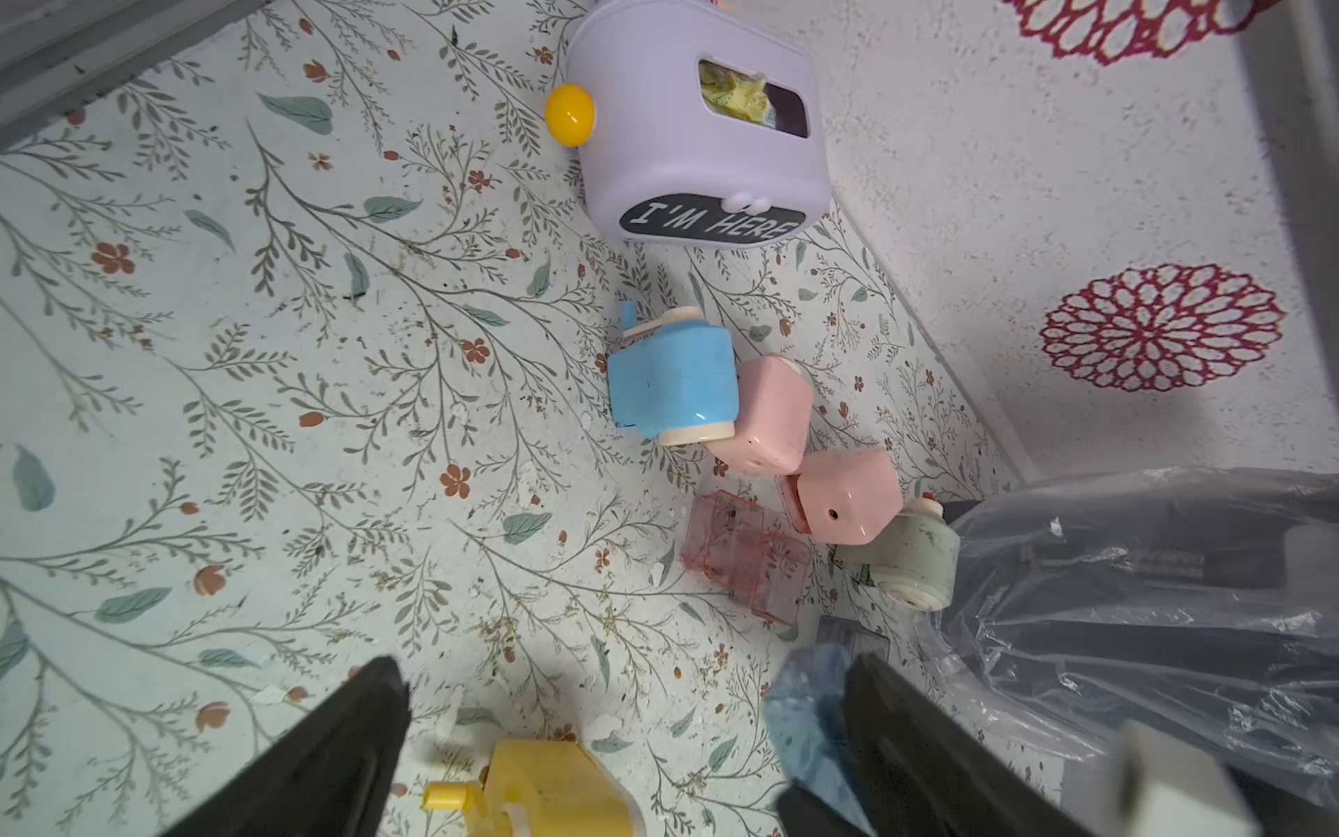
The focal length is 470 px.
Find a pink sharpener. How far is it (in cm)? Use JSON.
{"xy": [844, 492], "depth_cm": 34.2}
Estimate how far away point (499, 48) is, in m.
0.316
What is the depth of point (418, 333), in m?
0.272
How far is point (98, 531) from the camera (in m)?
0.200
